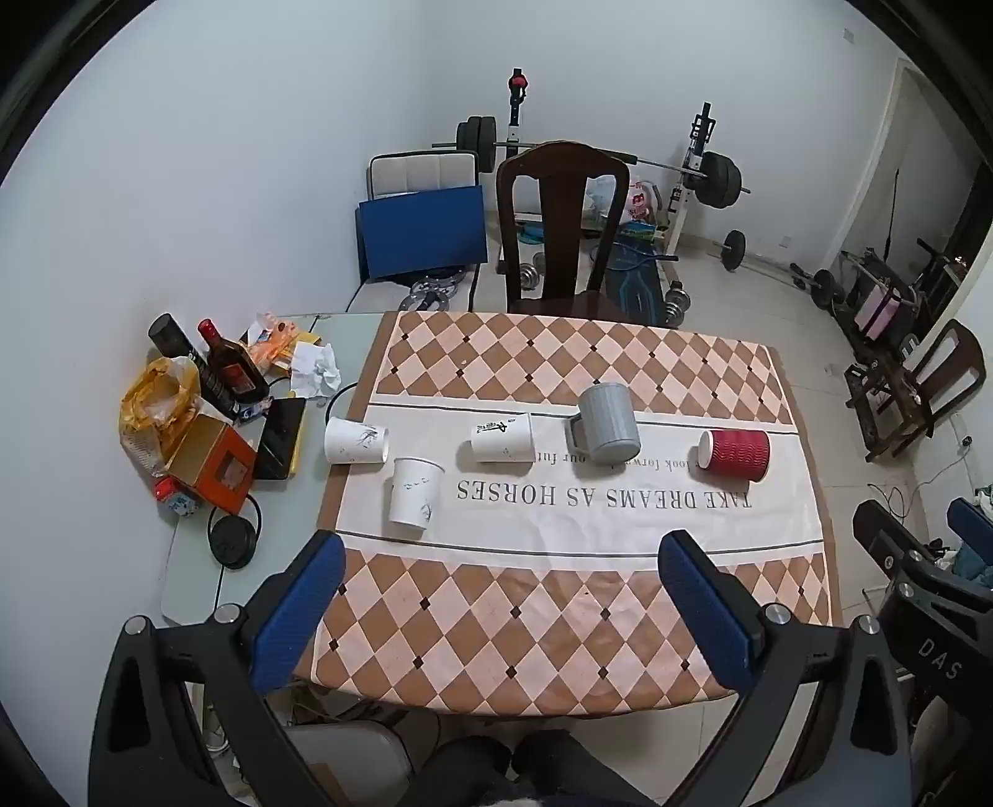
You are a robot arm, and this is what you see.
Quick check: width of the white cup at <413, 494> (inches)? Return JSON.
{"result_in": 2.5}

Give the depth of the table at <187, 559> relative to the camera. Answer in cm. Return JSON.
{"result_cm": 45.8}

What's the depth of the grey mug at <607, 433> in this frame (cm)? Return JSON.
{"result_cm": 51.5}

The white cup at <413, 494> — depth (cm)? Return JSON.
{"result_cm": 48.2}

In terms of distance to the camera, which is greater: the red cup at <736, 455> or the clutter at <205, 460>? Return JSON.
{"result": "red cup"}

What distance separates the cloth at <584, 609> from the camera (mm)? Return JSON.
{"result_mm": 453}

